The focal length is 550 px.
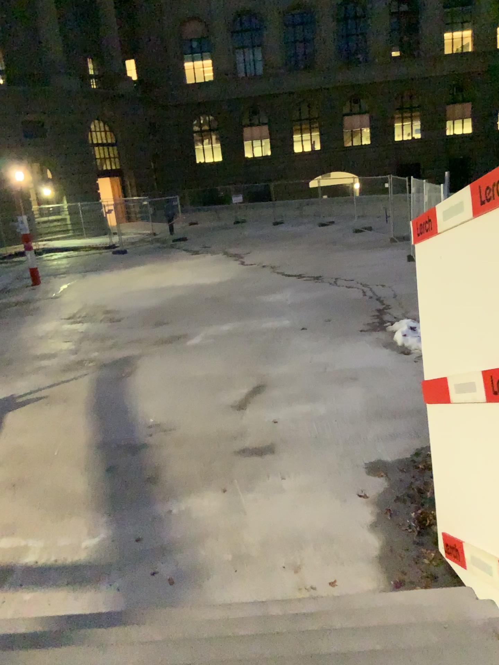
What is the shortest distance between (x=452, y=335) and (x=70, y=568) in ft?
9.50

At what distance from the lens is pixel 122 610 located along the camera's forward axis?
3.03m

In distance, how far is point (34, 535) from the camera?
412cm

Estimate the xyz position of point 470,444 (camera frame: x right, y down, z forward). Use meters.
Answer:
(1.16, 0.62, 2.88)

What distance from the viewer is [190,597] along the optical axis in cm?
320

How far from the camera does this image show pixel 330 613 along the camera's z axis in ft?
8.98

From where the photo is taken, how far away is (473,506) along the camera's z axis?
291 cm

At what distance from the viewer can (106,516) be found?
4.32m

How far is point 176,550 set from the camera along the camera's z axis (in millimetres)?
3895

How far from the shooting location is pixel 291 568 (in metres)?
3.54

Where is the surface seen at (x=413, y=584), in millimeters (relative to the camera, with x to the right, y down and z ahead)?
(943, 1483, 3166)

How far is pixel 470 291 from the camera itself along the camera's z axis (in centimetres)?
274

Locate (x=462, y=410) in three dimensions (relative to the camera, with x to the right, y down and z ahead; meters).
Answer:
(1.12, 0.45, 2.89)

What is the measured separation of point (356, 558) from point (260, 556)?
64 cm
